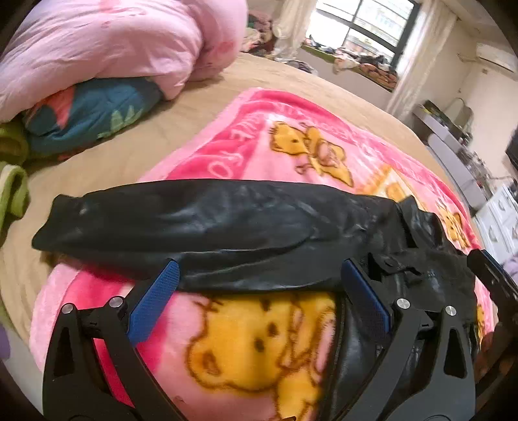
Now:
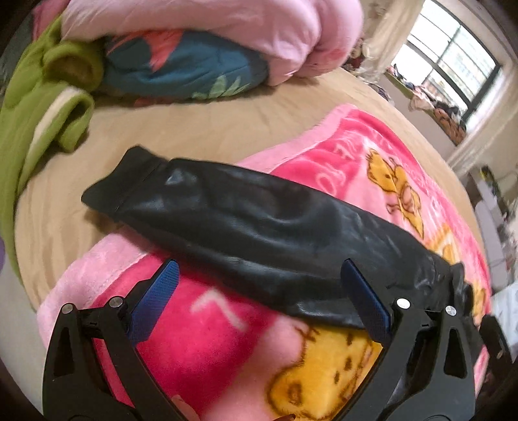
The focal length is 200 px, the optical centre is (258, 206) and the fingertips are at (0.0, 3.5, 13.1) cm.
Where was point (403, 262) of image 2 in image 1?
[319, 216]
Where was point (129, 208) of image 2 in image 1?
[60, 241]
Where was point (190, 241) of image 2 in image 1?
[105, 252]
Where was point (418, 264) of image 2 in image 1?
[342, 212]
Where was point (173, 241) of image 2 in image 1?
[94, 255]
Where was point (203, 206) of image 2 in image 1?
[106, 223]
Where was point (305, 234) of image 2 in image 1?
[190, 220]
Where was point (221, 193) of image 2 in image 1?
[118, 209]
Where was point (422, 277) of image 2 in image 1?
[350, 224]
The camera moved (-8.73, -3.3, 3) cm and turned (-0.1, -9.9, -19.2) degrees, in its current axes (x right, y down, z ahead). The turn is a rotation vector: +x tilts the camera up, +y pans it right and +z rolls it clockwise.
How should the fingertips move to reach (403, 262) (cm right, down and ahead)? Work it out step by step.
Same point in image 1: (319, 216)
Lens distortion: too large to triangulate
Estimated depth ≈ 21.6 cm
Right of the camera ≈ 20.1 cm
Down from the camera ≈ 7.8 cm
From the fingertips = (right, down, depth) - fingertips = (20.1, 7.8, 21.6) - (0.0, 3.5, 13.1) = (20.1, 4.3, 8.5) cm
Between the fingers? no
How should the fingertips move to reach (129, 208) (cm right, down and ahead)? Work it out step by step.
Same point in image 1: (60, 241)
Lens distortion: too large to triangulate
Estimated depth ≈ 14.1 cm
Right of the camera ≈ -10.7 cm
Down from the camera ≈ 0.2 cm
From the fingertips = (right, down, depth) - fingertips = (-10.7, 0.2, 14.1) - (0.0, 3.5, 13.1) = (-10.7, -3.3, 1.0) cm
Between the fingers? no
